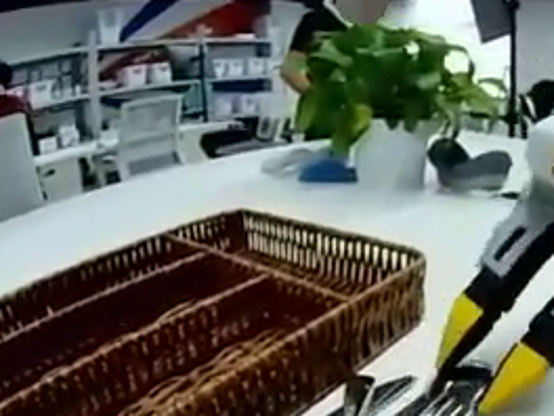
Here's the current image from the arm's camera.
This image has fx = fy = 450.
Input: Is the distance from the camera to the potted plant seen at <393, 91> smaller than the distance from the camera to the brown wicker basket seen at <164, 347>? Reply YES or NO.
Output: NO
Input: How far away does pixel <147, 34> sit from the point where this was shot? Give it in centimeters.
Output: That's 439.1cm.
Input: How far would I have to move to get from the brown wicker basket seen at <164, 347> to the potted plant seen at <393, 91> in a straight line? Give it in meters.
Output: The distance is about 0.563m.
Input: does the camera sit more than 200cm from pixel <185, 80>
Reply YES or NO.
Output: YES
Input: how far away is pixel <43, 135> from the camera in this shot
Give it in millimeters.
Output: Pixel <43, 135> sits about 3816mm away.
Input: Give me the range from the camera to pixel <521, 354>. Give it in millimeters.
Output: I'd say 206mm.
